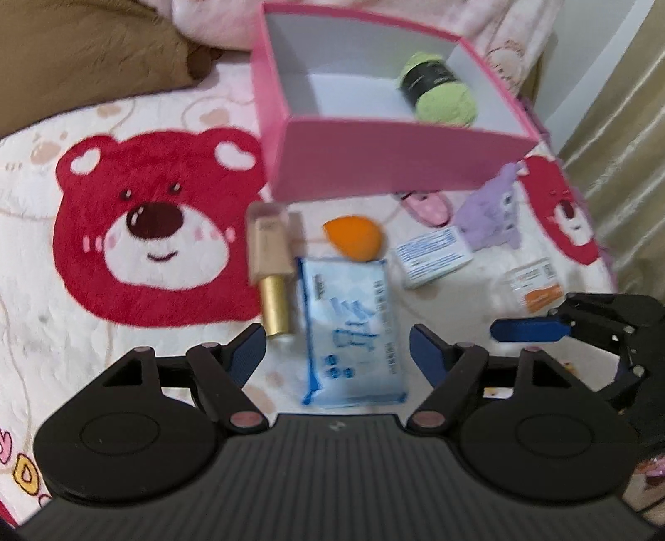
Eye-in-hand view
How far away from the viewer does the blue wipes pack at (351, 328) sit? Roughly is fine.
24cm.
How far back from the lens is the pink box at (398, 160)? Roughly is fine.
26cm.
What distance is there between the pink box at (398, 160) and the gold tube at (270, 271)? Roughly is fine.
14cm.
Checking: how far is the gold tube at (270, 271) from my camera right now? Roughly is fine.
23cm.
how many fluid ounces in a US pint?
A US pint is 16 US fluid ounces.
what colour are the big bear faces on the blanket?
They're red, with a pale muzzle.
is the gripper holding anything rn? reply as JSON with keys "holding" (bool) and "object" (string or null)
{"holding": false, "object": null}
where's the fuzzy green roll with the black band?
It's inside the open pink box.
